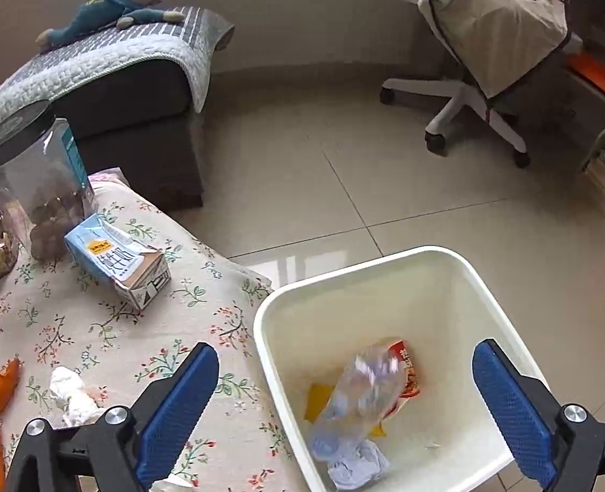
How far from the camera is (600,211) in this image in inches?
31.13

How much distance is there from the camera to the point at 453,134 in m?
0.99

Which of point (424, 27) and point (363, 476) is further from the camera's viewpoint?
point (424, 27)

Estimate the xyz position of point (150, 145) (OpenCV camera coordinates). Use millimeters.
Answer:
(-294, -190, 565)

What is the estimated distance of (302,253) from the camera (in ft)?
2.16

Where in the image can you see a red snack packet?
(409, 368)

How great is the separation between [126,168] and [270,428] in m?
0.57

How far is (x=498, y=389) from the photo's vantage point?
0.257ft

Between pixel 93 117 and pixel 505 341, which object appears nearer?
pixel 505 341

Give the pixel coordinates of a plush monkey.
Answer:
(112, 8)

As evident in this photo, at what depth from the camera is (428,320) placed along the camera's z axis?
378mm

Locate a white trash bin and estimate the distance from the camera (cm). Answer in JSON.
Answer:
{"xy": [491, 298], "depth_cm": 27.9}

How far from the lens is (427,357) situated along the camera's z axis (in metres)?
0.41

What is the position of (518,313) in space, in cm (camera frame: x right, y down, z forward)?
(44.4, 13.9, 56.9)

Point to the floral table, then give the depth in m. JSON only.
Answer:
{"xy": [224, 330], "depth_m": 0.267}

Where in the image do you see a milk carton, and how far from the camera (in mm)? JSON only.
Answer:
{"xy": [119, 263], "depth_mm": 270}

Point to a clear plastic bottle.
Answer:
[363, 388]

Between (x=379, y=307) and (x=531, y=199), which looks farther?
(x=531, y=199)

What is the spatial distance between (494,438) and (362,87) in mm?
1245

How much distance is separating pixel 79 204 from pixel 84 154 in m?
0.31

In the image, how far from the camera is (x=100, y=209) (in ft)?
1.17

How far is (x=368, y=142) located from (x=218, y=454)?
0.89 metres

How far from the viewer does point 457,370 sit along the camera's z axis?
1.136 ft
